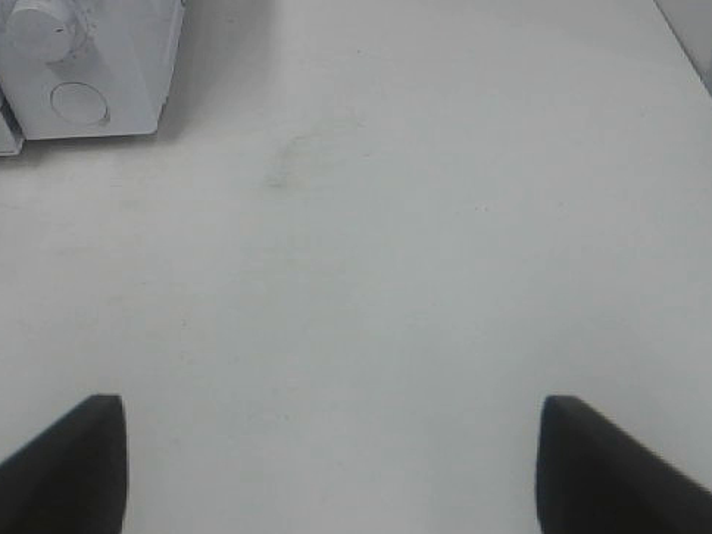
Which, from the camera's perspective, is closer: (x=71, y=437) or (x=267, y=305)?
(x=71, y=437)

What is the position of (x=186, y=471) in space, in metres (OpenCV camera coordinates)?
(-0.085, 0.102, 0.369)

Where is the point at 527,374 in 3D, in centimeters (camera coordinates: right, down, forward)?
(9.2, 5.8, 40.1)

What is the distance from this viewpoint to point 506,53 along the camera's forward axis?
1.940ft

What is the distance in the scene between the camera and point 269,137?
0.53m

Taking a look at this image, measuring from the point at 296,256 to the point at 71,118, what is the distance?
0.19 m

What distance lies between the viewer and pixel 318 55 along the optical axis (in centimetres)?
59.6

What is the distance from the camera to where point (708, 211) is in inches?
18.78

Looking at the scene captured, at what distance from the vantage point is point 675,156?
0.51 m

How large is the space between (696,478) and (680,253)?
14.6 cm

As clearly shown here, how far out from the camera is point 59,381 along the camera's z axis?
0.40 m

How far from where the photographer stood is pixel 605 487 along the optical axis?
0.10 metres

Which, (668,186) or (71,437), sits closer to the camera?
(71,437)

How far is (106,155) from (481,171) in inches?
10.47

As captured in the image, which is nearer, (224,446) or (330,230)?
(224,446)

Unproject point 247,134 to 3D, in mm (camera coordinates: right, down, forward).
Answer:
(-79, -97, 534)

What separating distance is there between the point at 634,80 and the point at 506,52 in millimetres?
99

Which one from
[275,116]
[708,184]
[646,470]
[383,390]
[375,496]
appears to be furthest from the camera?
[275,116]

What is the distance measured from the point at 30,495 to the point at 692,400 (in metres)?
0.37

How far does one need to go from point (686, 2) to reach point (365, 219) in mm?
326

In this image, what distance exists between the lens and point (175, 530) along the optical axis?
1.149 ft

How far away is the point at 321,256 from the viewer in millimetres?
457

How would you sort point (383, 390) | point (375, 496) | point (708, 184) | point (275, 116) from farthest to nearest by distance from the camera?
point (275, 116), point (708, 184), point (383, 390), point (375, 496)
